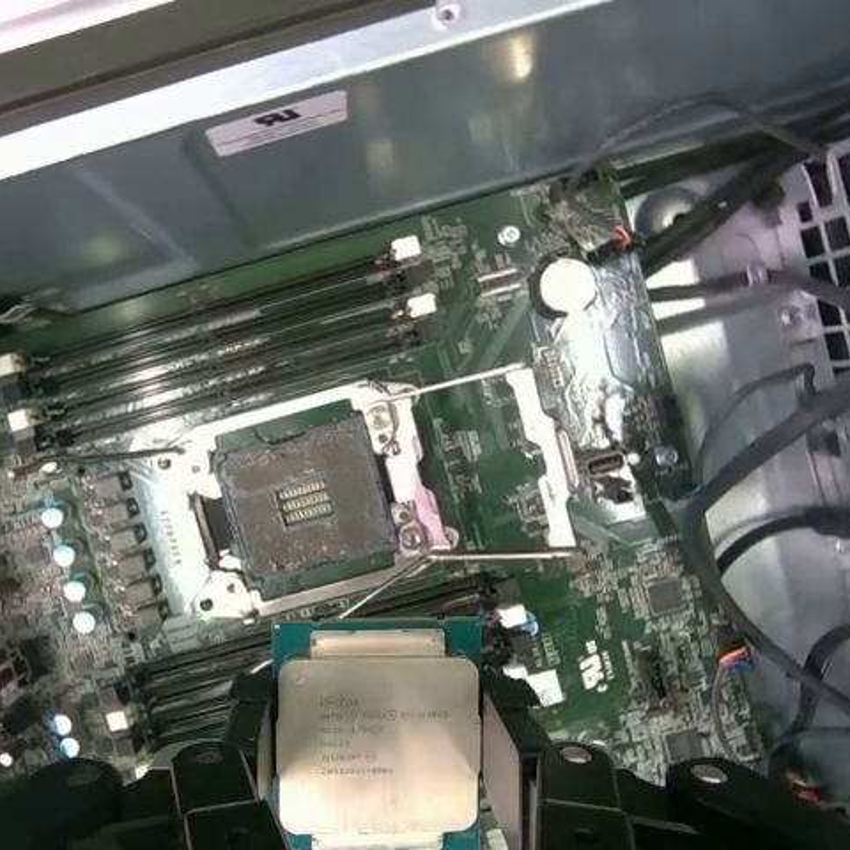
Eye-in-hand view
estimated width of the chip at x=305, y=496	59mm
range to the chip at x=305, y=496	262mm
